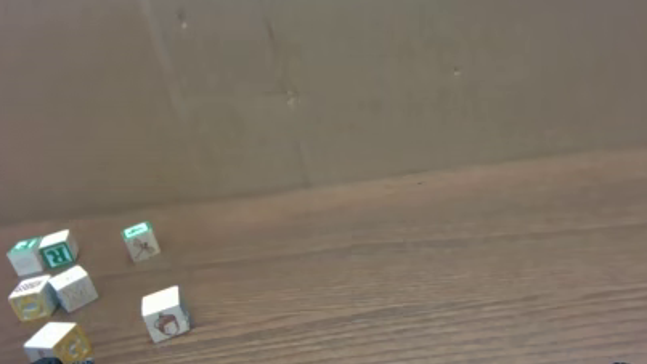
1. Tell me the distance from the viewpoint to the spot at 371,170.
63.7 cm
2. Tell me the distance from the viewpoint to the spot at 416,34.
55.8 cm
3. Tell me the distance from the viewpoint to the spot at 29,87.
67.9 cm
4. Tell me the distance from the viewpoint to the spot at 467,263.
43.2 cm
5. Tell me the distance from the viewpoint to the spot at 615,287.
36.2 cm
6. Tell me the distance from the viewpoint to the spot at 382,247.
48.4 cm
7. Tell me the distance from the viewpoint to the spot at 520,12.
52.9 cm
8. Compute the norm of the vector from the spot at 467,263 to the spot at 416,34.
26.0 cm
